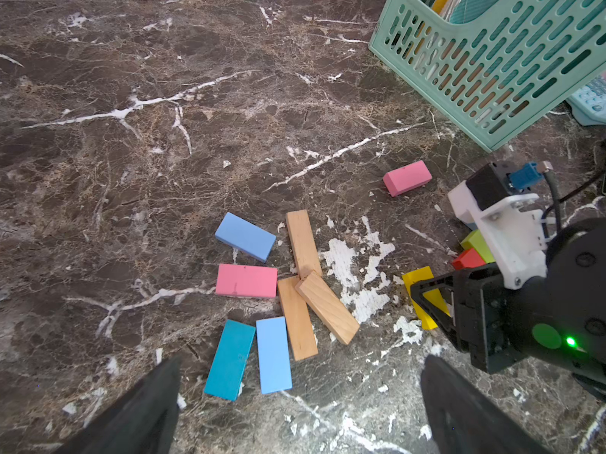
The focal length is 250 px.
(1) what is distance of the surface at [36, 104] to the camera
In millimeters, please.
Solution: 300 mm.
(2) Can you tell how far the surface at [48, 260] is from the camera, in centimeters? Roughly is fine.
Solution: 25 cm.
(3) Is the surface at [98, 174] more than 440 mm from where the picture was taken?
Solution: No.
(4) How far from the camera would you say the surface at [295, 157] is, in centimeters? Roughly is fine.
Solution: 33 cm.
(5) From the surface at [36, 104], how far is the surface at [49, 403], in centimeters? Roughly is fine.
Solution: 31 cm.
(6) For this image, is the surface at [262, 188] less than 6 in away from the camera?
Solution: No.
